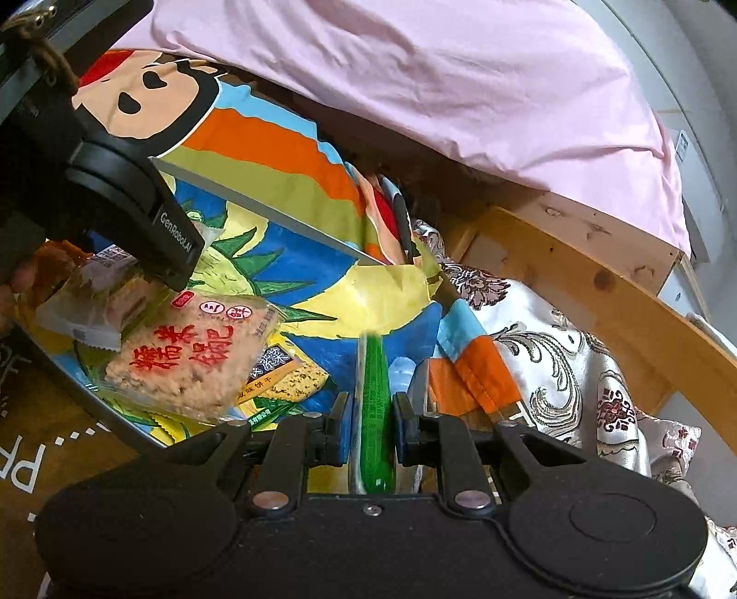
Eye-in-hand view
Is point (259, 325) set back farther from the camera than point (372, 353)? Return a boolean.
true
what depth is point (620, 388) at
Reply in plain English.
Point (620, 388) lies at roughly 0.205m from the camera.
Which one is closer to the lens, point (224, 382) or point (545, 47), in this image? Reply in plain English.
Between point (224, 382) and point (545, 47), the one more in the foreground is point (224, 382).
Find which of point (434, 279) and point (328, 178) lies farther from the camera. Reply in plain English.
As for point (434, 279) and point (328, 178), the farther away is point (328, 178).
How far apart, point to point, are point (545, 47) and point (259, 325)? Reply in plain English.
The real-world distance between point (545, 47) and point (259, 325) is approximately 0.642m.
